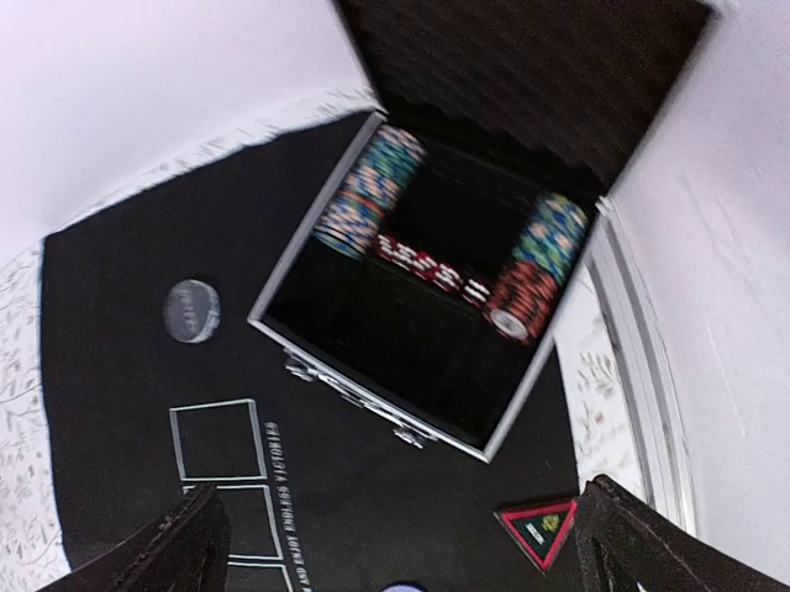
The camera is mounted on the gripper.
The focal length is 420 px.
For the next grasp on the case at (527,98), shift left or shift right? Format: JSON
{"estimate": "right"}

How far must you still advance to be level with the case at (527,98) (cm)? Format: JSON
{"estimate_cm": 19.8}

